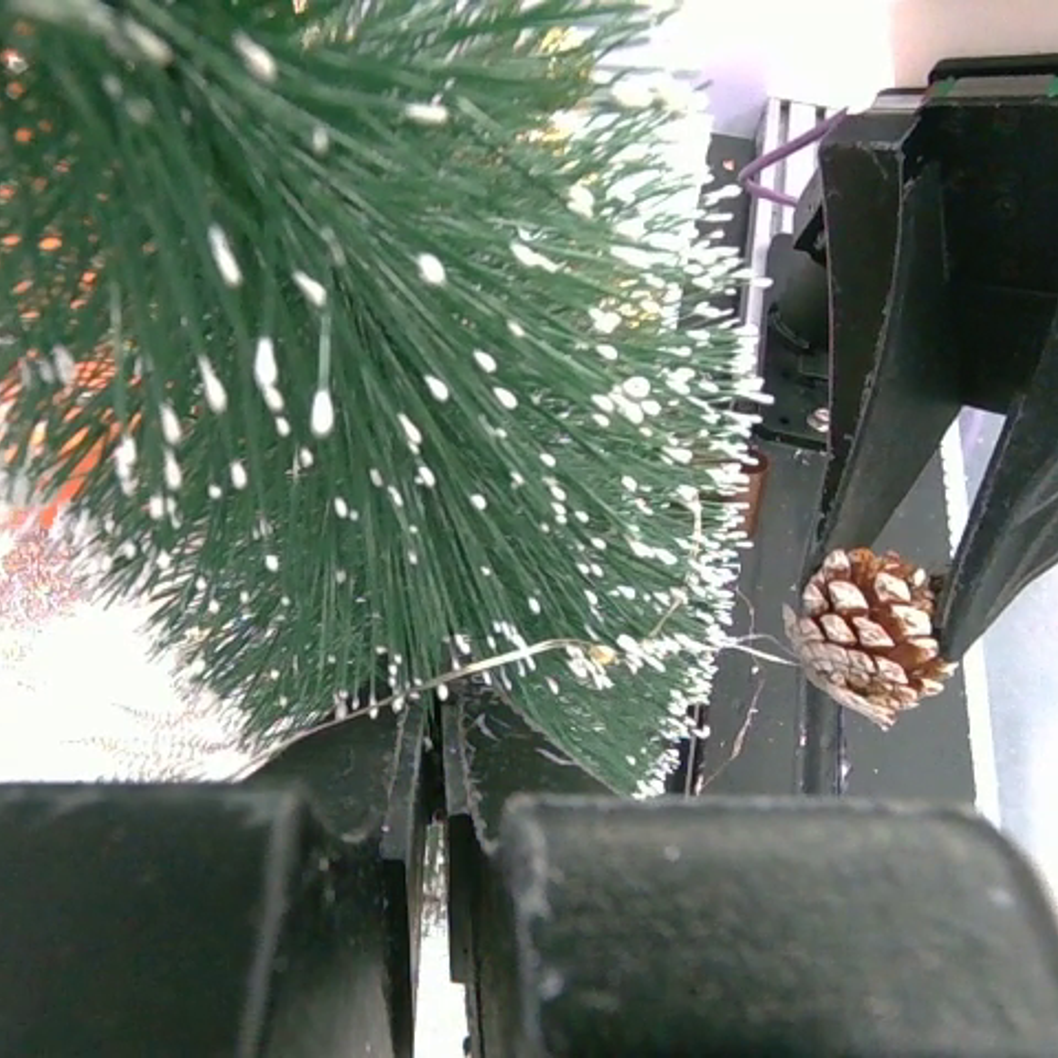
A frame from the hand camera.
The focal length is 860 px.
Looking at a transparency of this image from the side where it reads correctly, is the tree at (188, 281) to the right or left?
left
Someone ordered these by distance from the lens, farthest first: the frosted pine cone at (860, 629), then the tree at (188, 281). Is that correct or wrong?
correct
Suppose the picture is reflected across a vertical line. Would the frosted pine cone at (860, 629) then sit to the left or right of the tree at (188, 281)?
left
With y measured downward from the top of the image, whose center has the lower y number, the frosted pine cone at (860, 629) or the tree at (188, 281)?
the tree
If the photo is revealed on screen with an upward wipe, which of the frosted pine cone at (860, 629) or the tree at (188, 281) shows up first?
the frosted pine cone
